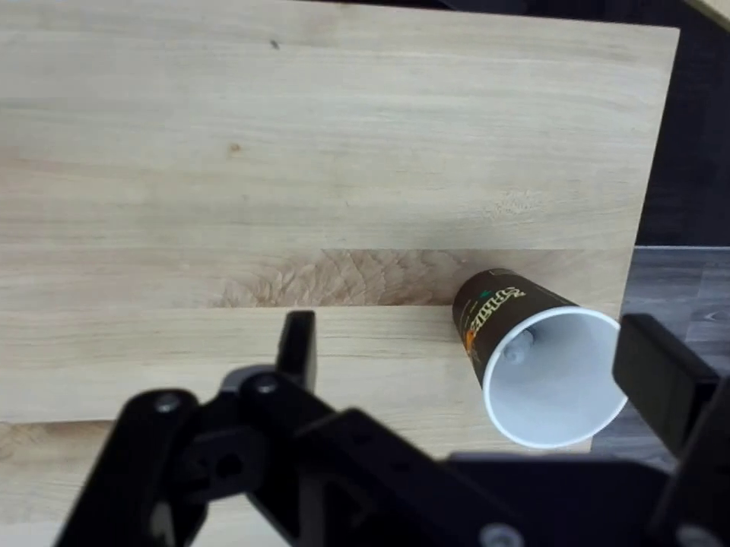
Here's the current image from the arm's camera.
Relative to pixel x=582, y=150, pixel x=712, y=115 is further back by 913 millimetres.
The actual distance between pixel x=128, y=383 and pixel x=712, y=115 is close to 1395 millimetres.
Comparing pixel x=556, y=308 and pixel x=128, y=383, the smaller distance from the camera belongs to pixel x=556, y=308.
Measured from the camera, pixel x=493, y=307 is 338 millimetres away.
